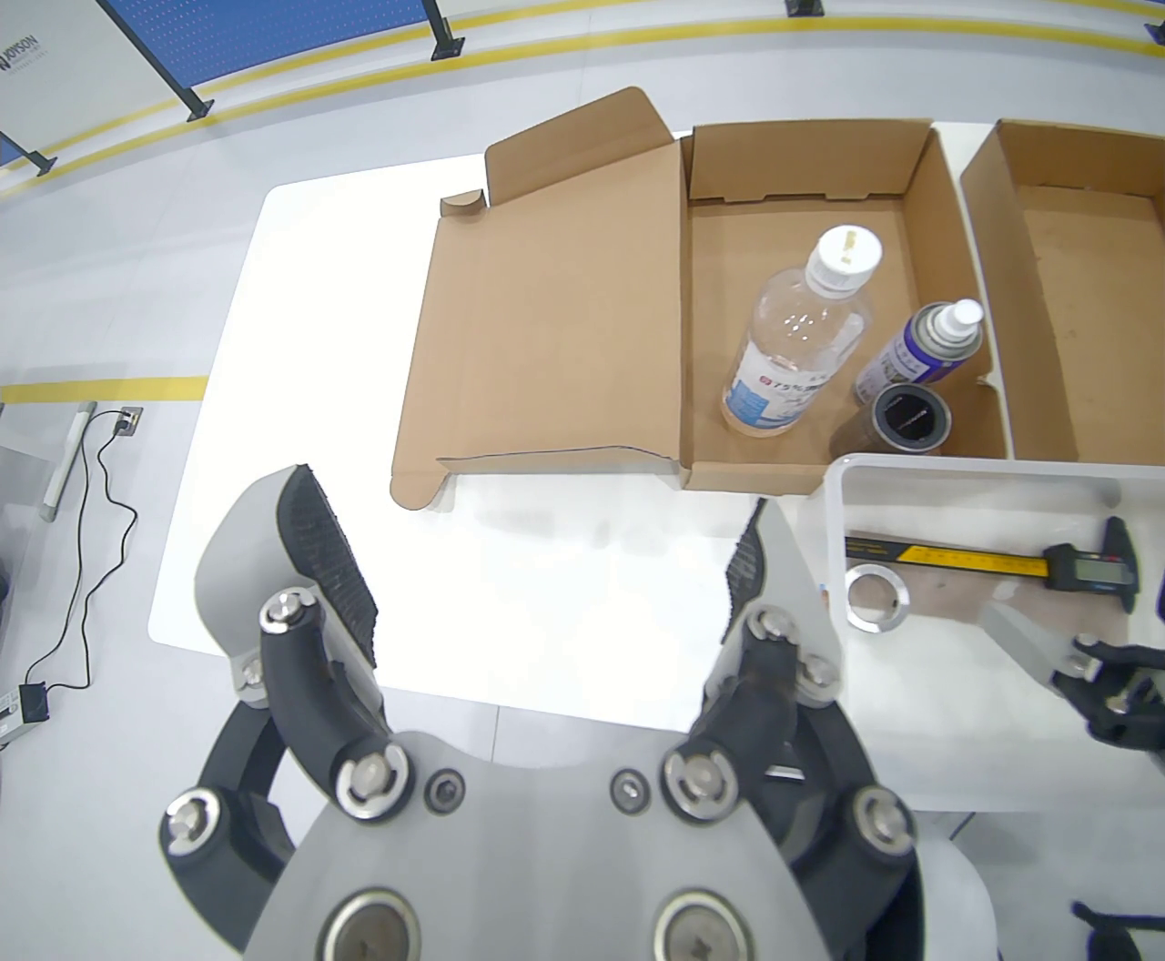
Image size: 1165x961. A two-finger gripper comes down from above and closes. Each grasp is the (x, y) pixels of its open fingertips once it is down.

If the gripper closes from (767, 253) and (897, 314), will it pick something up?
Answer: Yes

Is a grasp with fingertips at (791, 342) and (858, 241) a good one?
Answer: Yes

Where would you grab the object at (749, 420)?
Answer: [[769, 264], [889, 308]]

